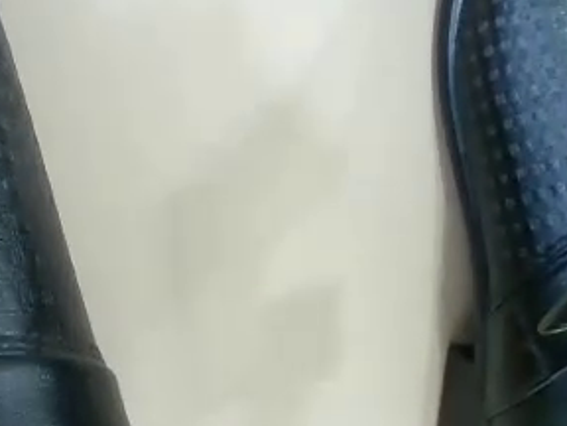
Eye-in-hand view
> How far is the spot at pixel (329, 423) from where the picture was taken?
218 millimeters
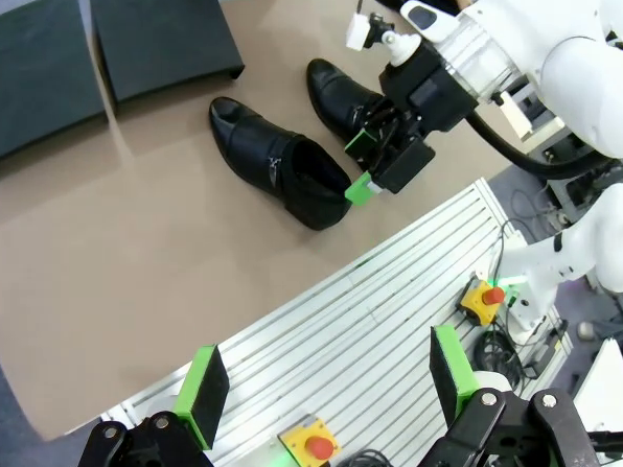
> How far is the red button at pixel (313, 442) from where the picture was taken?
548 millimeters
